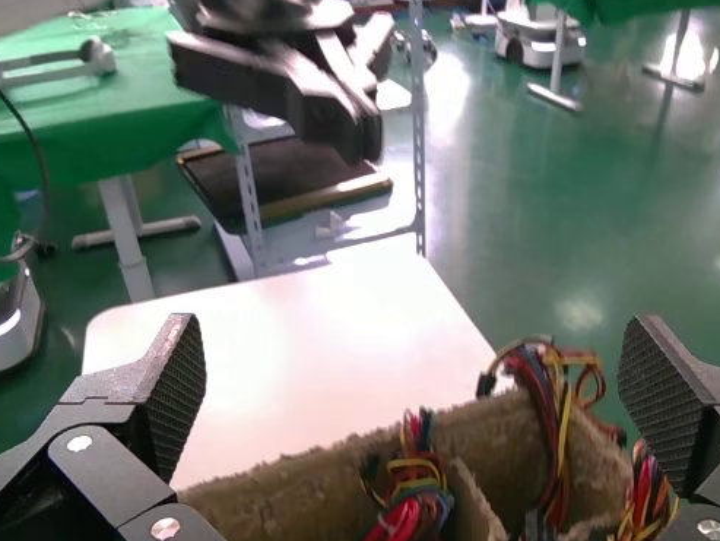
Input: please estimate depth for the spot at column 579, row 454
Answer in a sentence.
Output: By my estimate, the spot at column 579, row 454 is 43.9 centimetres from the camera.
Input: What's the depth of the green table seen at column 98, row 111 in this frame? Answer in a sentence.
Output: The camera's distance to the green table seen at column 98, row 111 comes out to 135.1 centimetres.
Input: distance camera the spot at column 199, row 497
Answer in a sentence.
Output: From the lens, the spot at column 199, row 497 is about 40.4 centimetres away.
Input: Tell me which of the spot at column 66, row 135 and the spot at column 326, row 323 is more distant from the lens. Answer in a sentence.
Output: Looking at the spot at column 66, row 135 and the spot at column 326, row 323, the one further back is the spot at column 66, row 135.
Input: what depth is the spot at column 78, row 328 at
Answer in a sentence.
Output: In this image, the depth of the spot at column 78, row 328 is roughly 219.0 centimetres.
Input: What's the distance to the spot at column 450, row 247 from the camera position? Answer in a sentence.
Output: The camera is separated from the spot at column 450, row 247 by 262.0 centimetres.
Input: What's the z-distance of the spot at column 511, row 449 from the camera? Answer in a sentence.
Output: The picture puts the spot at column 511, row 449 at a depth of 47.3 centimetres.
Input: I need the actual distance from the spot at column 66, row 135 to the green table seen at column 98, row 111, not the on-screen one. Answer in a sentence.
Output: A straight line from the spot at column 66, row 135 to the green table seen at column 98, row 111 would be 8.2 centimetres long.
